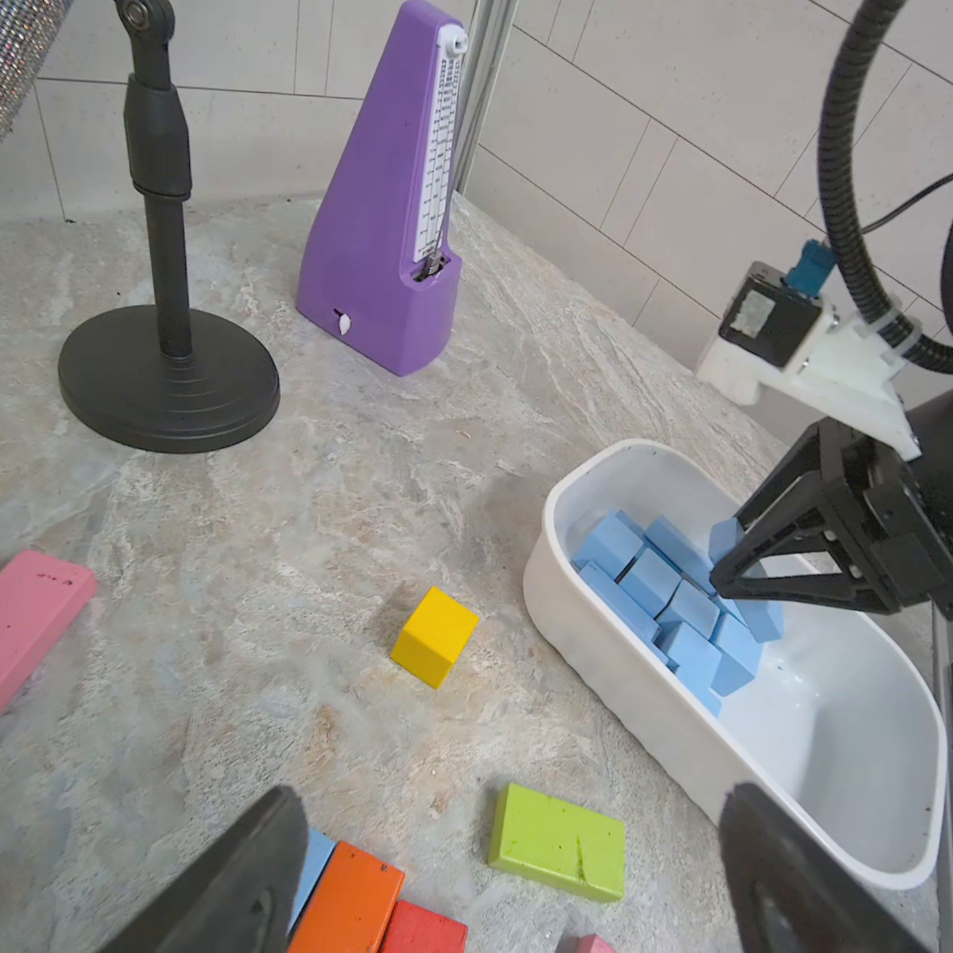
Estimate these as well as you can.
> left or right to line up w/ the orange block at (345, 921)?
Left.
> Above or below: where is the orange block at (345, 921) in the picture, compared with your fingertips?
Below.
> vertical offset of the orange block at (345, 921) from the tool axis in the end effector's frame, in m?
0.120 m down.
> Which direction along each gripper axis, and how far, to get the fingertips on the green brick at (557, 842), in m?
0.017 m to the right, 0.139 m down and 0.080 m forward.
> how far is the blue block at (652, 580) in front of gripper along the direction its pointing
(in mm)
204 mm.
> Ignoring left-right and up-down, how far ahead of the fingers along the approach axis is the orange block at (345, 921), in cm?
4.2 cm.
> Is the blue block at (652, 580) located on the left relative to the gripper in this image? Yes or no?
No.
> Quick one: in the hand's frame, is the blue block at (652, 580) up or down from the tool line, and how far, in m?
0.099 m down.
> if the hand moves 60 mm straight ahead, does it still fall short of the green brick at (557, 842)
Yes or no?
Yes.
